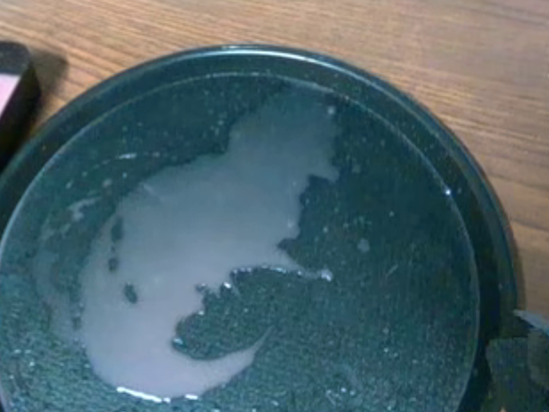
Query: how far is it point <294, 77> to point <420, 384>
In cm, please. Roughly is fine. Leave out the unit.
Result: 23
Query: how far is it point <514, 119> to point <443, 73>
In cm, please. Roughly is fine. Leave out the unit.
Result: 6
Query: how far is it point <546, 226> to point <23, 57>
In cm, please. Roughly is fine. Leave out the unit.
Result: 41
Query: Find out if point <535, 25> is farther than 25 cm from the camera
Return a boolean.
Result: True
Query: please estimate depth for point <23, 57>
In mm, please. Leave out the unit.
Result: 453
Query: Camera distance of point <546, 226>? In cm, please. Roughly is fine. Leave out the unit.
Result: 40
